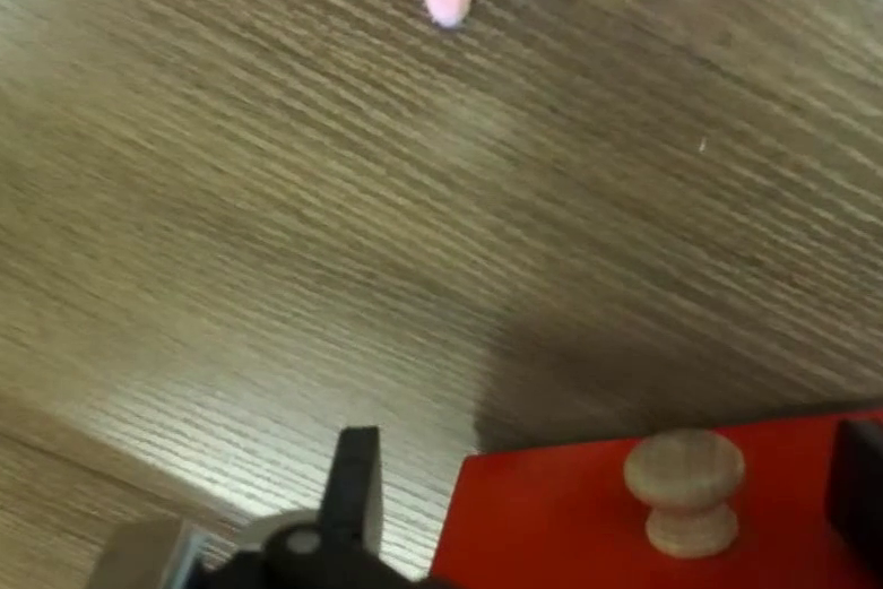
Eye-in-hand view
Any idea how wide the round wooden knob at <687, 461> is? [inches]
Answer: It's about 0.8in across.
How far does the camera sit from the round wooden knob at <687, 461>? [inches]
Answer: Roughly 7.1in.
